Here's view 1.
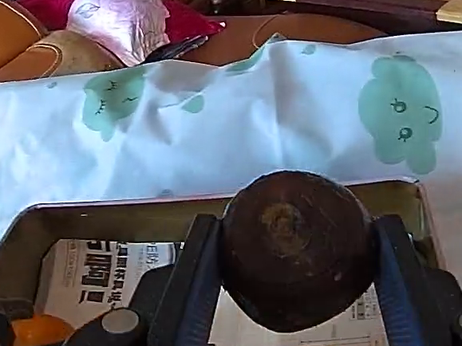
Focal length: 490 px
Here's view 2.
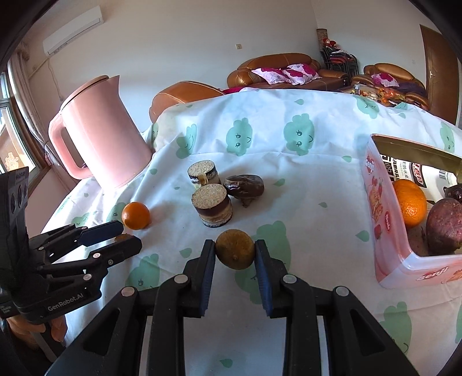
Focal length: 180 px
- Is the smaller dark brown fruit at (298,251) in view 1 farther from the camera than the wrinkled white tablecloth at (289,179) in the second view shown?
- no
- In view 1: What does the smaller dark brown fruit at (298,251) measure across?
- around 3.8 centimeters
